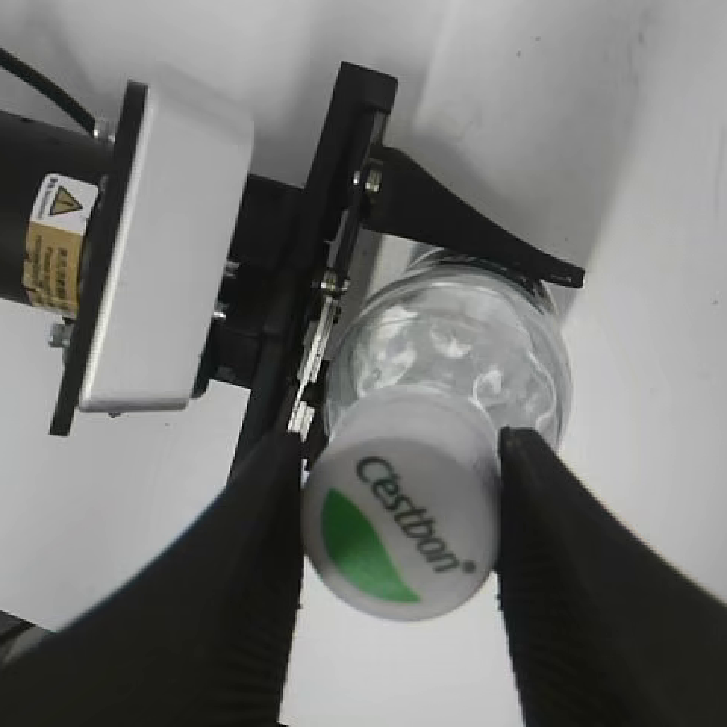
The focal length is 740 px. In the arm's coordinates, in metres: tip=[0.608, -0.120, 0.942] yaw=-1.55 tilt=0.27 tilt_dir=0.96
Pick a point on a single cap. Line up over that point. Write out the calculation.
Single cap: pixel (400, 520)
Spot straight below the gripper: (404, 491)
Gap right in the image ≈ 0.001 m
Gap up in the image ≈ -0.002 m
Image right, in the arm's axes = (cos(yaw), sin(yaw)) = (cos(-1.55), sin(-1.55)) = (0.021, -1.000)
Image up, in the arm's axes = (-sin(yaw), cos(yaw)) = (1.000, 0.021)
Move = gap right × image right + gap up × image up = 0.001 × (0.021, -1.000) + (-0.002) × (1.000, 0.021) = (-0.002, -0.001) m
Goal = tip + move = (0.608, -0.120) + (-0.002, -0.001) = (0.606, -0.121) m
Distance to move = √((-0.002)² + (-0.001)²) = 0.002 m
Already lined up (within 0.02 m)? 0.002 < 0.02, so yes
